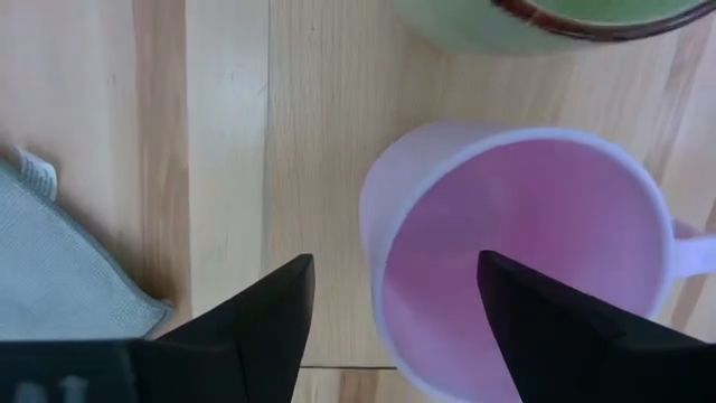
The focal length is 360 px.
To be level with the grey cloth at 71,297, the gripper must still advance 0.086 meters.
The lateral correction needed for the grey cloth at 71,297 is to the left.
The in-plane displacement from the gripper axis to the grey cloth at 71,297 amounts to 0.185 meters left and 0.070 meters down.
